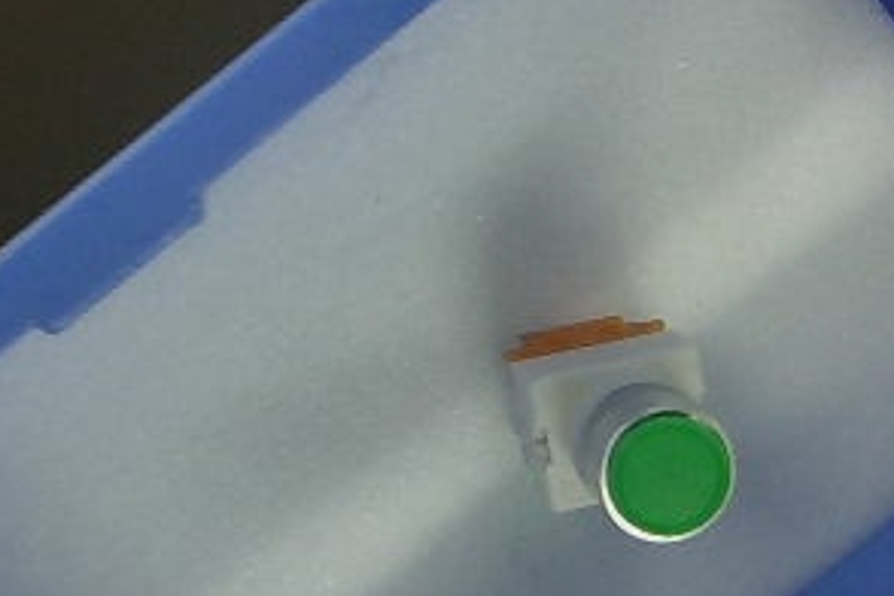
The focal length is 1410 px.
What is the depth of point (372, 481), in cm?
35.2
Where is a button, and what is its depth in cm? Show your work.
Location: (646, 460)
Edges: (604, 491), (731, 460)
Size in the image = √((731 − 604)² + (491 − 460)²) = 131 px
Physical size ≈ 2.9 cm
Depth = focal length × physical size / size in the image = 1410 × 2.9 / 131 = 31.2 cm
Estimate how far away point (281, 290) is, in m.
0.344
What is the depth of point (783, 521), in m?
0.363
